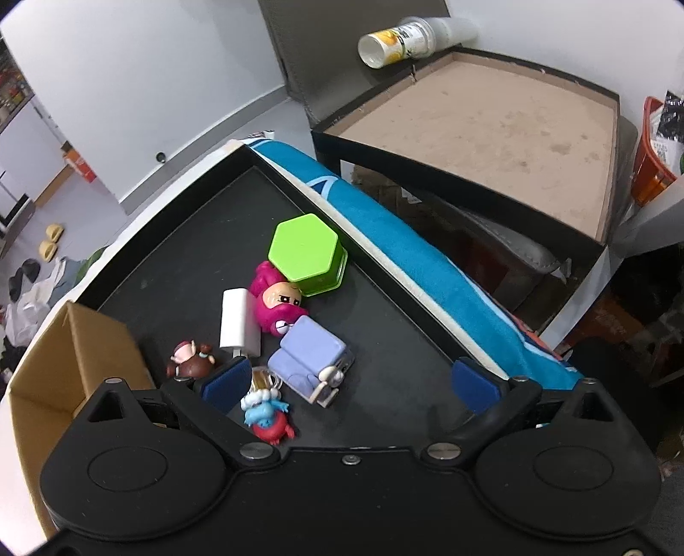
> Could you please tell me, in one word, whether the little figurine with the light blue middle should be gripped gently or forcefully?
Gently
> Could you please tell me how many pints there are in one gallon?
Eight pints
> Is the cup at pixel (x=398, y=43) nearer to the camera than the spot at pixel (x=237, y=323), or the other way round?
the spot at pixel (x=237, y=323)
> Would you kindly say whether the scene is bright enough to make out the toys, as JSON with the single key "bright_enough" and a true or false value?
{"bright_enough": true}
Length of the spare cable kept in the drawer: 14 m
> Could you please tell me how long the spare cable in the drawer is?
The spare cable in the drawer is 14 m long.
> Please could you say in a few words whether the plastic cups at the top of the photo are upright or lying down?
Lying on their side
